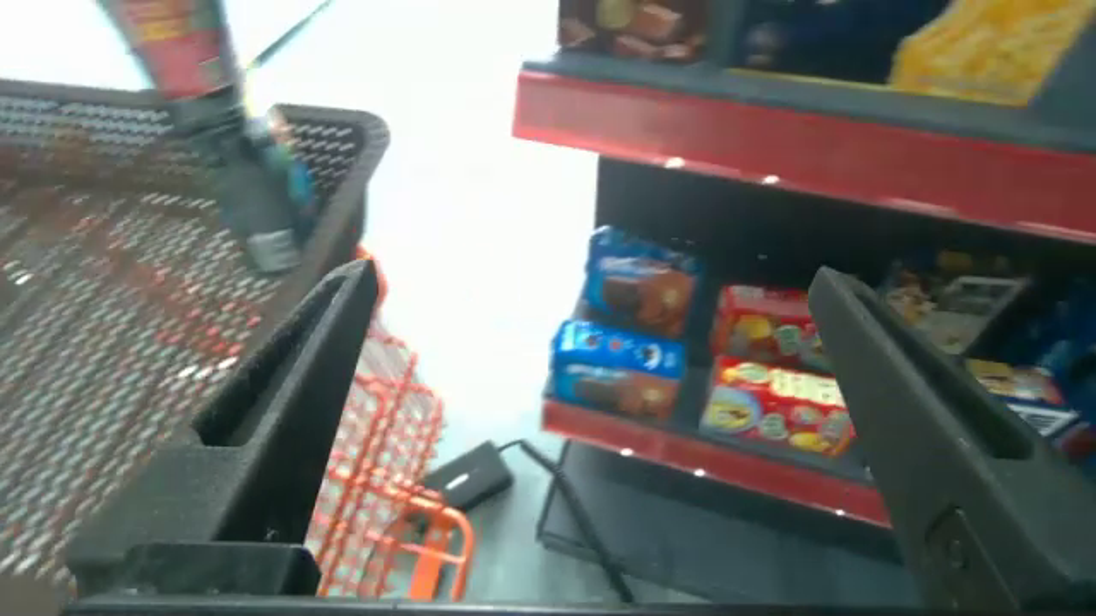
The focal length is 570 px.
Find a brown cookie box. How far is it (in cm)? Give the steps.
Location: (629, 28)
Opposite edges: (559, 31), (704, 31)
Apparent size = 704 - 559 = 145 px
Physical size ≈ 8.0 cm
Depth = focal length · physical size / apparent size = 570 · 8.0 / 145 = 31.4 cm
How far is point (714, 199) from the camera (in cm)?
61.1
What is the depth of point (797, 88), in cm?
29.4
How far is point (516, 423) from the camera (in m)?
1.114
